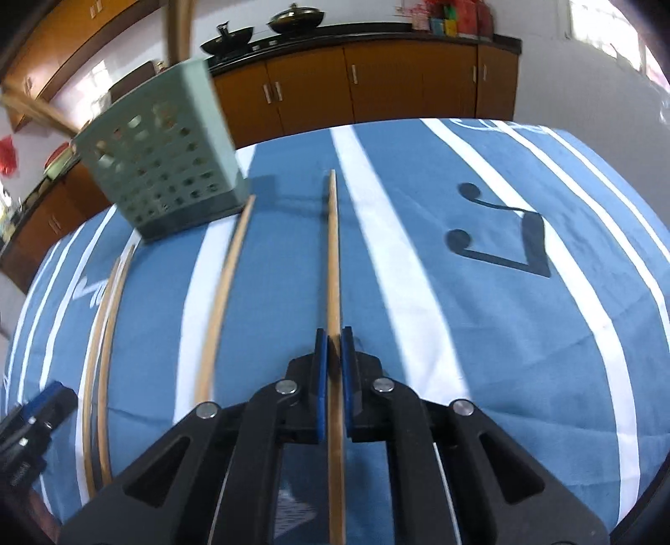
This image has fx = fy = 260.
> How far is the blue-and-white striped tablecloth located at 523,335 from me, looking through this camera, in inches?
4.4 inches.
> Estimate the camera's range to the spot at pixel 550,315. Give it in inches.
4.5 inches.
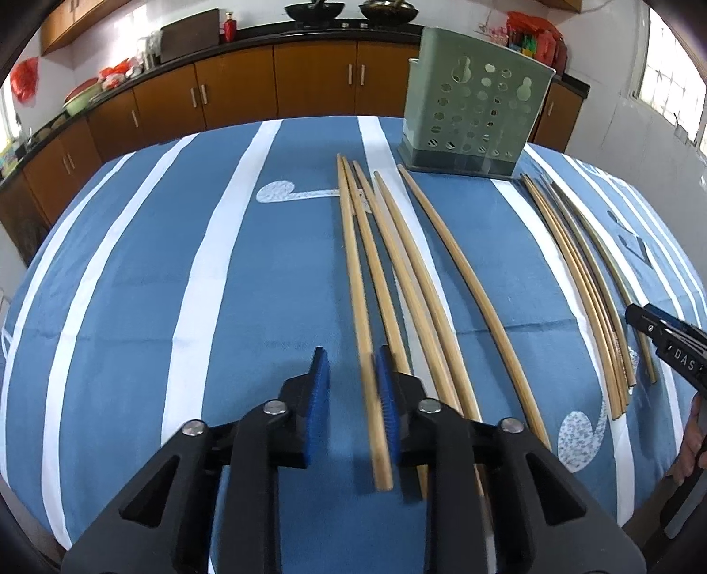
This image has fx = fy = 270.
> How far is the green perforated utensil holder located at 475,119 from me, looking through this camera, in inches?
7.7 inches.
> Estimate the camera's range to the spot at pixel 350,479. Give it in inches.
3.7 inches.
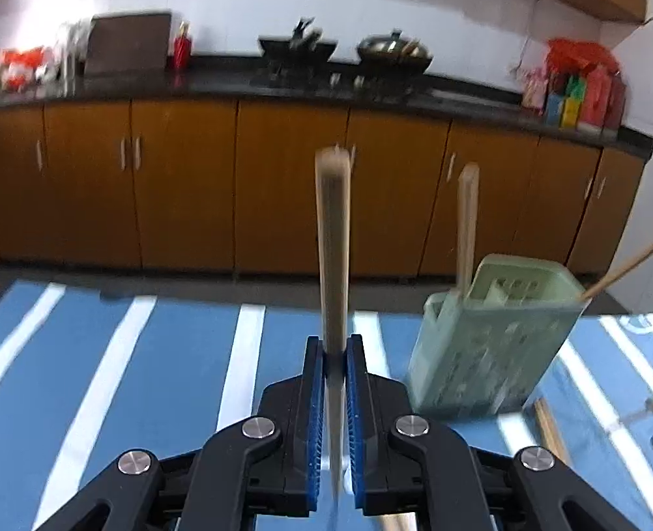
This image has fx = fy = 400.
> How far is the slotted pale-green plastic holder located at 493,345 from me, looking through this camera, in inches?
11.6 inches.
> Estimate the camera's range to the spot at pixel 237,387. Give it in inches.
14.1 inches.
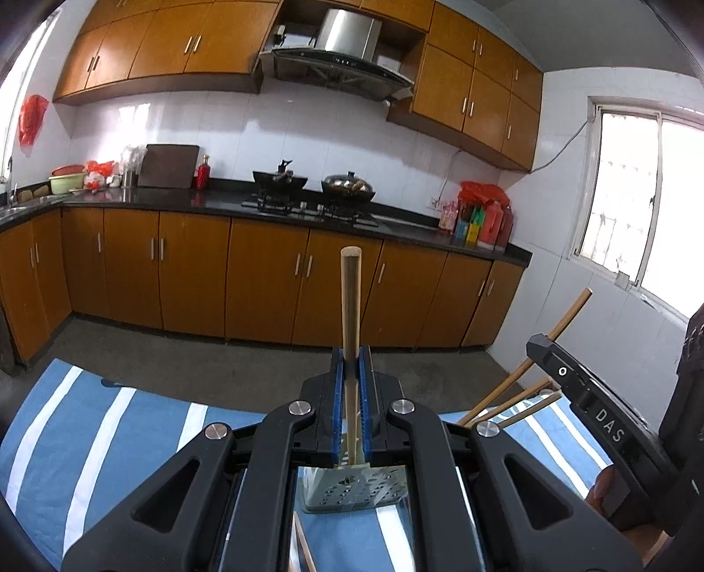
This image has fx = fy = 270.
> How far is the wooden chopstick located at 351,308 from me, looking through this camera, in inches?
4.0 inches.
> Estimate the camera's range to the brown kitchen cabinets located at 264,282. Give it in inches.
50.9 inches.
